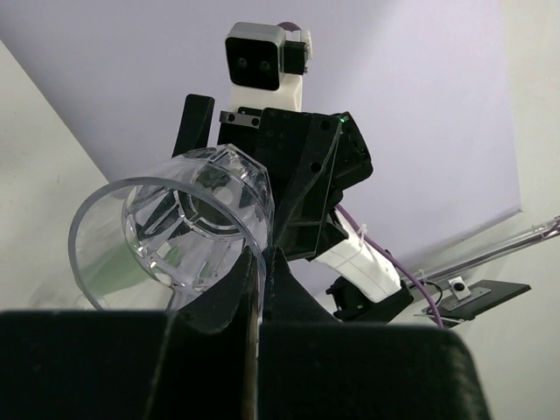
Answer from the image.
depth to the point at (17, 24) (inches) = 24.7
the point at (542, 368) or the point at (456, 157) nearer camera = point at (456, 157)
the point at (486, 320) observed depth (inches) = 41.1
estimated depth of the point at (157, 101) (inches) = 27.5
depth of the point at (390, 66) (inches) = 27.7
distance camera to the point at (114, 122) (inches) = 28.1
dist the point at (542, 368) to the point at (390, 66) (inches) = 45.9
